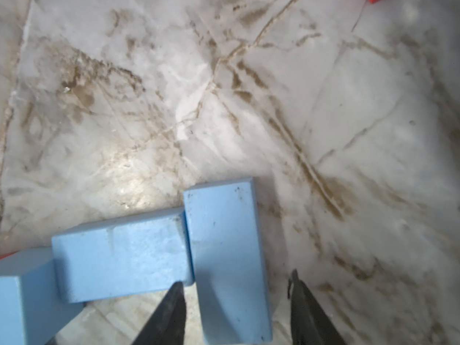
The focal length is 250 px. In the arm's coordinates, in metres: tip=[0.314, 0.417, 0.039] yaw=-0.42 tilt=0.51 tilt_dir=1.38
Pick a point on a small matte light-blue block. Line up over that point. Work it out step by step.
Small matte light-blue block: at (223, 233)
Going straight down, the gripper lands at: (241, 291)
Offset right in the picture ≈ -0.008 m
Offset up in the picture ≈ 0.022 m
Picture right, in the arm's axes = (cos(yaw), sin(yaw)) = (cos(-0.42), sin(-0.42)) = (0.913, -0.408)
Picture up, in the arm's axes = (-sin(yaw), cos(yaw)) = (0.408, 0.913)
Move = offset right × picture right + offset up × picture up = -0.008 × (0.913, -0.408) + 0.022 × (0.408, 0.913) = (0.002, 0.023) m
Goal = tip + move = (0.314, 0.417) + (0.002, 0.023) = (0.316, 0.440) m
Distance to move = √(0.002² + 0.023²) = 0.023 m
Lined up before the move (within 0.02 m)? 0.023 ≥ 0.02, so no
